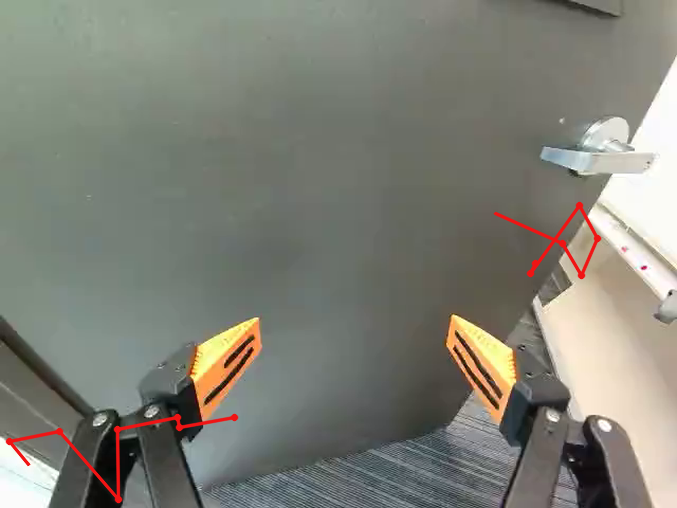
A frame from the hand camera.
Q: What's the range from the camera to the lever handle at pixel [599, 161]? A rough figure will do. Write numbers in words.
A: three hundred thirteen millimetres
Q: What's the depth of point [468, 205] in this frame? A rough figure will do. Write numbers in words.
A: three hundred seventy millimetres
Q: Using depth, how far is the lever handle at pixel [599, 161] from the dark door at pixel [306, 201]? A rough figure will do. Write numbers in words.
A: three hundred seventy-six millimetres
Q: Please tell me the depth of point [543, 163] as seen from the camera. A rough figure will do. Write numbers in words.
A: three hundred fifty-seven millimetres
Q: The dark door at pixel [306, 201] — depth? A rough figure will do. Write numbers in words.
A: three hundred eleven millimetres
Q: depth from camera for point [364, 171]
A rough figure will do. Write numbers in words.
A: three hundred seven millimetres
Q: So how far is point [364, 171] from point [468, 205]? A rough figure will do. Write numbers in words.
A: one hundred seventy-one millimetres
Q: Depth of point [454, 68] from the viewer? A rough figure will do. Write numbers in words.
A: two hundred sixty-five millimetres
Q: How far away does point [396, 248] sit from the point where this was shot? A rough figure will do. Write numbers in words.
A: three hundred eighty-five millimetres
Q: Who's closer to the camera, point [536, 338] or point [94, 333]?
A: point [94, 333]
